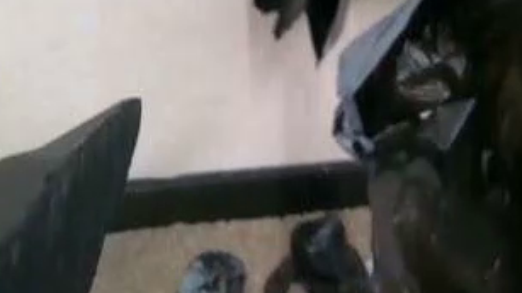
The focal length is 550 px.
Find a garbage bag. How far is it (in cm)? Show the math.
Pixel: (215, 278)
Edges: (184, 277), (243, 285)
Size in pixels = sqrt((243 - 184)^2 + (285 - 277)^2) = 60 px
Physical size: about 5.7 cm
Distance = focal length * physical size / size in pixels = 550 * 5.7 / 60 = 52.2 cm
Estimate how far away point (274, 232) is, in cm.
57.9
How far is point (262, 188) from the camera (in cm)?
57.1
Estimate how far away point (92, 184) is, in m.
0.101
